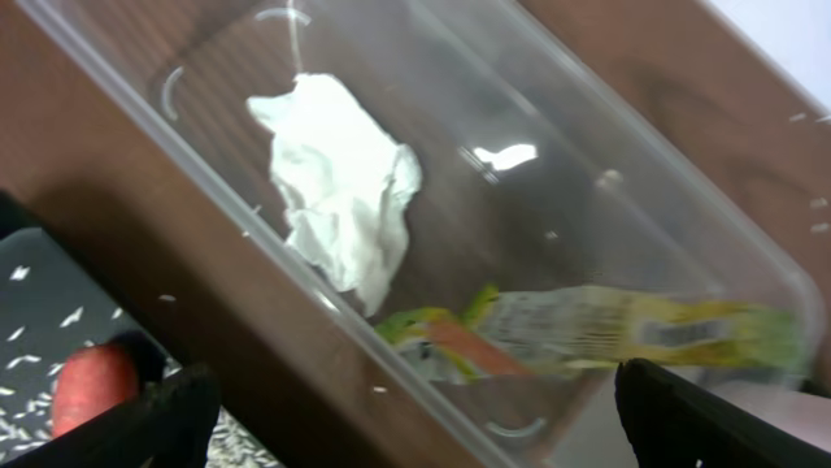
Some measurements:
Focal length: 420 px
How much should the claw move across and up or down to aim at the white napkin near (344, 170)? Use a full sentence.
Centering the claw on the white napkin near (344, 170) means moving it 1.5 inches left and 0.2 inches up.

What's the forward offset of the white napkin near (344, 170) from the fingertips along the tool axis? Use a full sentence.
The axial distance from the jaws to the white napkin near (344, 170) is 5.6 inches.

